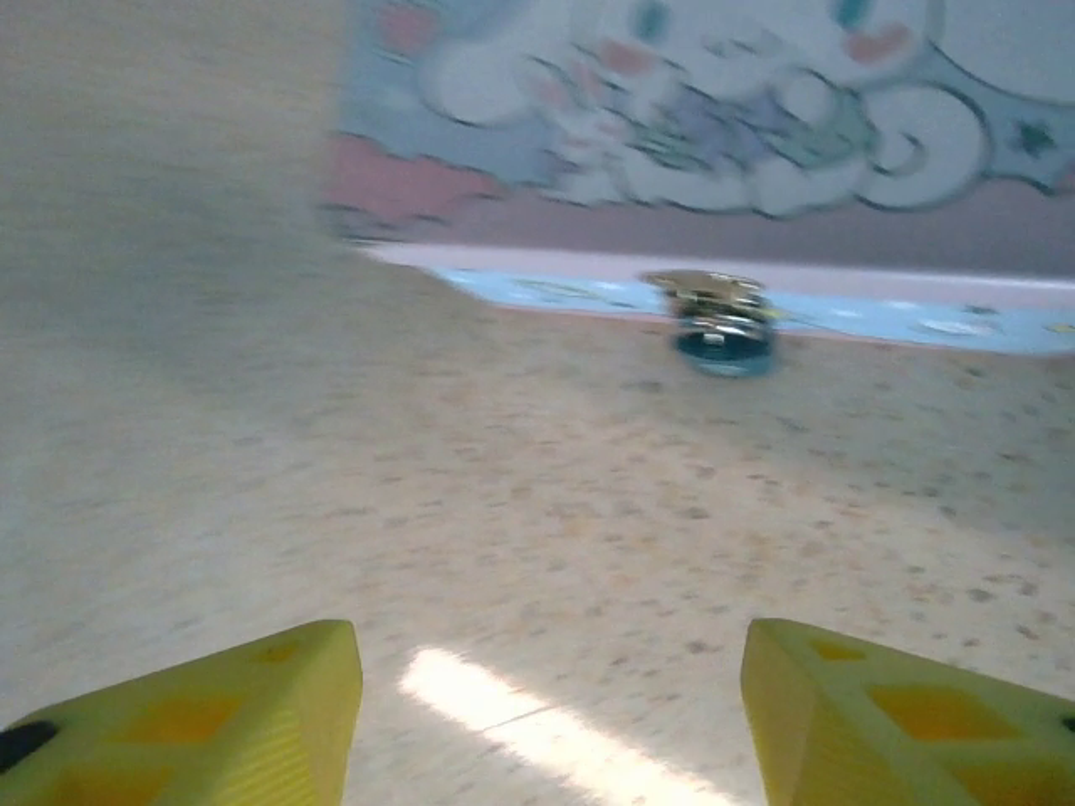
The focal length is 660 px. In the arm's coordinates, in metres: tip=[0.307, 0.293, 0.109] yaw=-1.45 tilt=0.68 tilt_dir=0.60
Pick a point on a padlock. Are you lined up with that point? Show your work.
Padlock: at (721, 329)
Spot straight below the gripper: (672, 573)
Gap right in the image ~ 0.020 m
Gap up in the image ~ 0.061 m
Image right, in the arm's axes = (cos(yaw), sin(yaw)) = (cos(-1.45), sin(-1.45)) = (0.121, -0.993)
Image up, in the arm's axes = (-sin(yaw), cos(yaw)) = (0.993, 0.121)
Move = gap right * image right + gap up * image up = 0.020 * (0.121, -0.993) + 0.061 * (0.993, 0.121) = (0.063, -0.012) m
Goal = tip + move = (0.307, 0.293) + (0.063, -0.012) = (0.370, 0.281) m
Length of the move = sqrt(0.063**2 + (-0.012)**2) = 0.064 m
Lined up (within 0.02 m)? 0.064 >= 0.02, so no
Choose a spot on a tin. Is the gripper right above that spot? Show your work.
Tin: at (707, 101)
Spot straight below the gripper: (672, 573)
Gap right in the image ~ 0.022 m
Gap up in the image ~ 0.093 m
Image right, in the arm's axes = (cos(yaw), sin(yaw)) = (cos(-1.45), sin(-1.45)) = (0.121, -0.993)
Image up, in the arm's axes = (-sin(yaw), cos(yaw)) = (0.993, 0.121)
Move = gap right * image right + gap up * image up = 0.022 * (0.121, -0.993) + 0.093 * (0.993, 0.121) = (0.095, -0.011) m
Goal = tip + move = (0.307, 0.293) + (0.095, -0.011) = (0.402, 0.282) m
Length of the move = sqrt(0.095**2 + (-0.011)**2) = 0.096 m
Lined up (within 0.02 m)? 0.096 >= 0.02, so no
